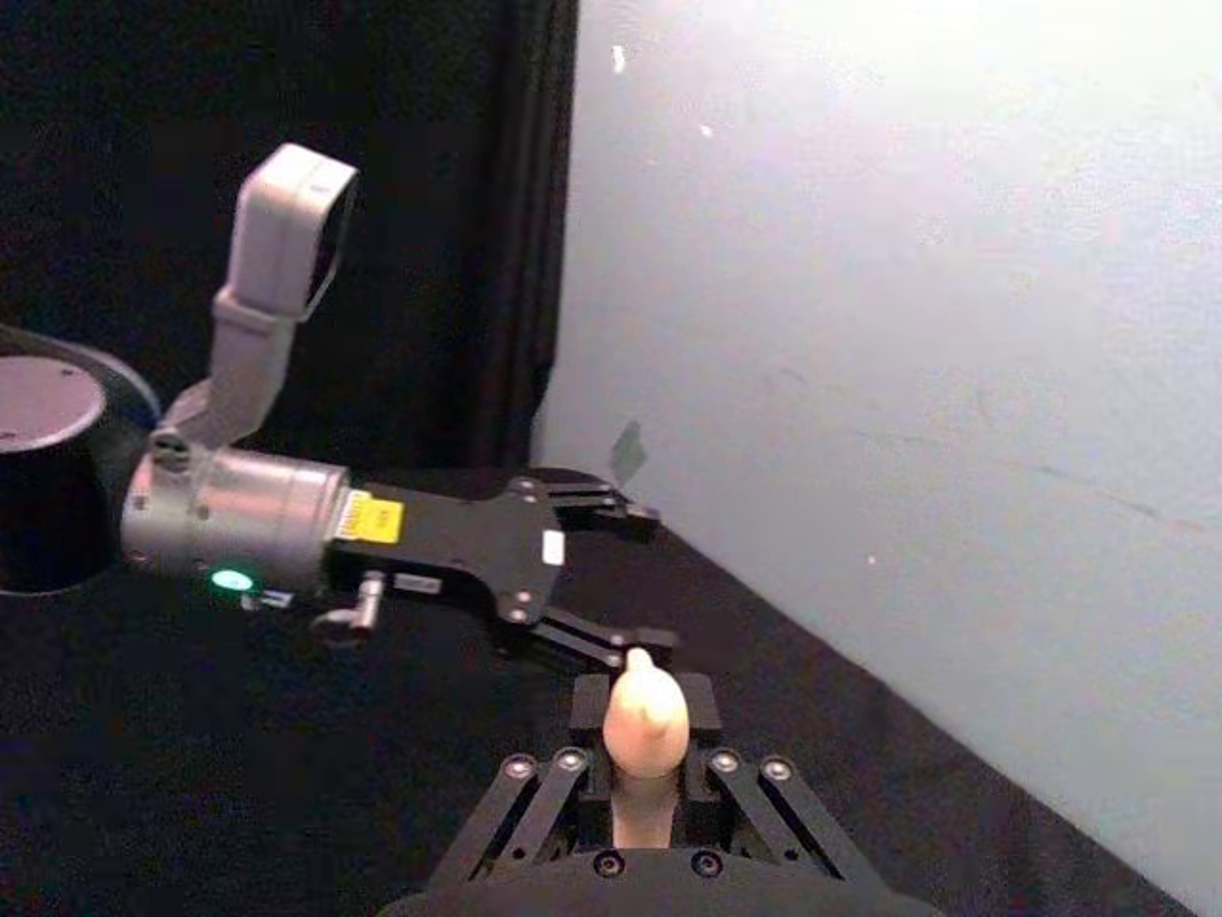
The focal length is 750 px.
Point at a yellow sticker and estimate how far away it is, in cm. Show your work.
Pixel: (373, 518)
Edges: (346, 513), (401, 524)
Apparent span = √((401 - 346)² + (524 - 513)²) = 56 px
True span ≈ 2.3 cm
Depth = focal length × true span / apparent span = 750 × 2.3 / 56 = 30.8 cm
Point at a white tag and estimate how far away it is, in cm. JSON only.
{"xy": [550, 547], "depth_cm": 33.1}
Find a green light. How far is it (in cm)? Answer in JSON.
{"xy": [231, 579], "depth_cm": 30.3}
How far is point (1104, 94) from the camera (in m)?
0.392
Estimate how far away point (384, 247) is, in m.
0.873
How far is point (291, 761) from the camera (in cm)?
36.9
